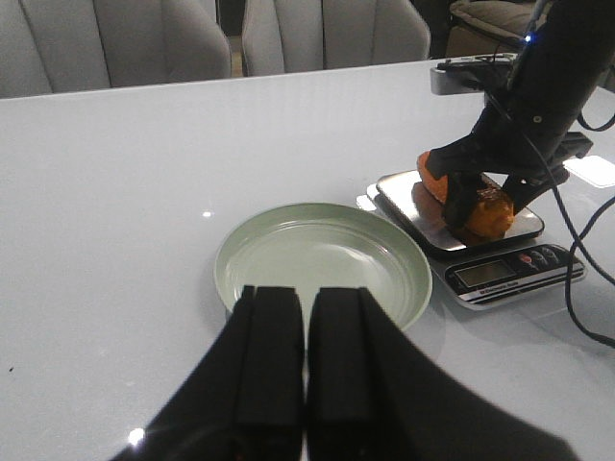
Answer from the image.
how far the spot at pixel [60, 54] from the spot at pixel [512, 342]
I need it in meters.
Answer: 1.023 meters
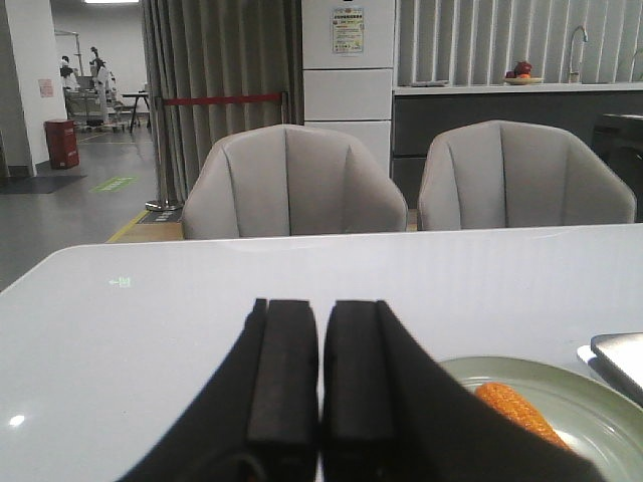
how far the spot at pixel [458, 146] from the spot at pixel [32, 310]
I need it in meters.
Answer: 0.964 meters
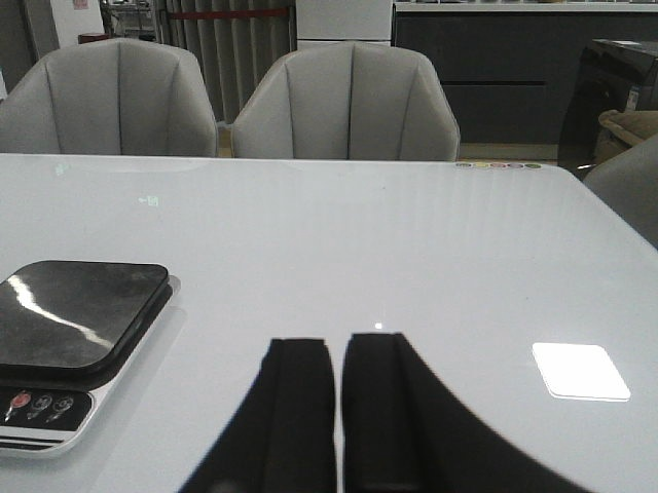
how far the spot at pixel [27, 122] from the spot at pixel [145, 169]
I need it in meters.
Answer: 0.477 meters
